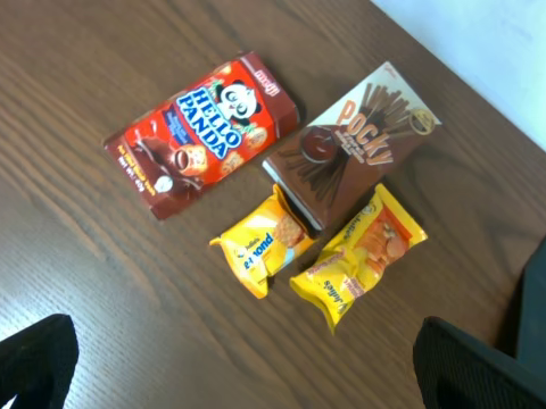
If the gripper moved left, as seen from its wrist camera, would that carry it toward the yellow packet located at (382, 232)?

no

To make the centring error on the yellow packet located at (382, 232) worse, should the camera be rotated left or right?

left

